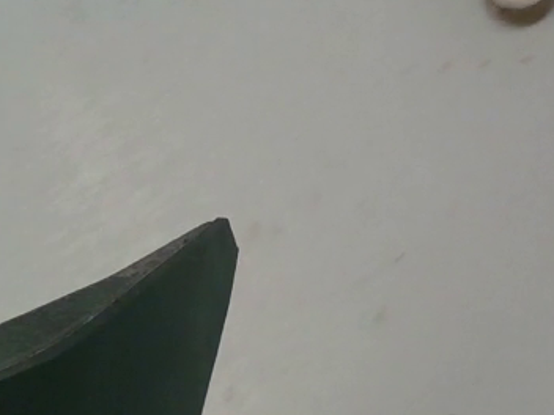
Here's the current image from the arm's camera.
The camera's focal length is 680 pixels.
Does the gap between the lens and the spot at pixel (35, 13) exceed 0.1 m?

yes

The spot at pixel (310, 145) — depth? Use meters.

0.280

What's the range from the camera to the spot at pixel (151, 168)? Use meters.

0.305

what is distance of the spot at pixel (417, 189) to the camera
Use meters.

0.268

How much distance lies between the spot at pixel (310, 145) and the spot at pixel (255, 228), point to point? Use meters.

0.043

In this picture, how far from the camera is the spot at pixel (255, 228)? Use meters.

0.294

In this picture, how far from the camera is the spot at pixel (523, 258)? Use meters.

0.259

